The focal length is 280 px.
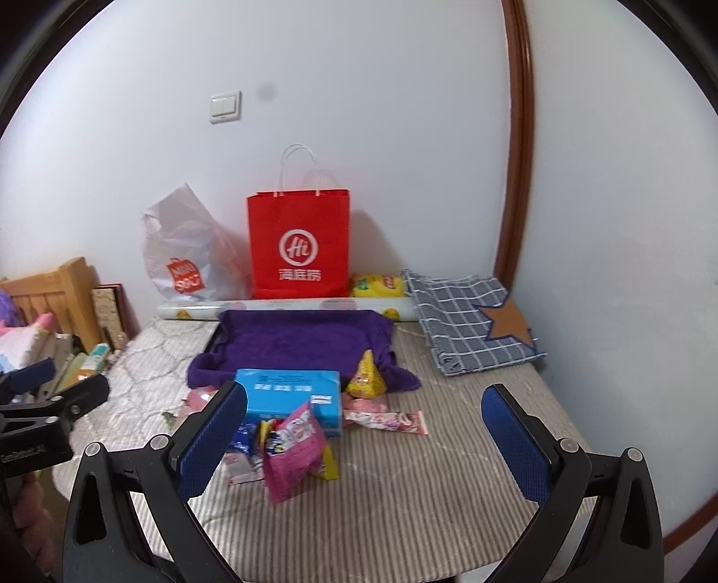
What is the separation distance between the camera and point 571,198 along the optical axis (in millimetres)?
461

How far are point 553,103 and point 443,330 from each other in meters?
0.649

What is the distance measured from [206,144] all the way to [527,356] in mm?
924

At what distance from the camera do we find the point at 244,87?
0.492 metres

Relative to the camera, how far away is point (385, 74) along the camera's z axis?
20.27 inches

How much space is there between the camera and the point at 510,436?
0.080 metres

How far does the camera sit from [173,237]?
475mm

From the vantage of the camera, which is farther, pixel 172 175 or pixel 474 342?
pixel 172 175

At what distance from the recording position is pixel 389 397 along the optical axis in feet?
1.399

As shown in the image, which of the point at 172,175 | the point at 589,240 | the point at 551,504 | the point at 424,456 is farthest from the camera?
the point at 172,175

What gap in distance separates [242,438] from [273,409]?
0.060 meters

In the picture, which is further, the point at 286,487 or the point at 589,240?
the point at 589,240

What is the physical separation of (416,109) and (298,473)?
2.551 feet

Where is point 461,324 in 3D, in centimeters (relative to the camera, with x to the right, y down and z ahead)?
(20.7, 4.1, 56.6)

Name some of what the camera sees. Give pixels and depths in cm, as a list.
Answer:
- yellow packet (366, 378): 36.6 cm
- magenta packet (294, 453): 26.1 cm
- checked cloth (467, 319): 58.6 cm

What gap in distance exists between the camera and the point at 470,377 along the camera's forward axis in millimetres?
471

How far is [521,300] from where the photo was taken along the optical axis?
70.4 cm

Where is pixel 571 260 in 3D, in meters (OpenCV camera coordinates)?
(0.466, -0.101, 0.490)
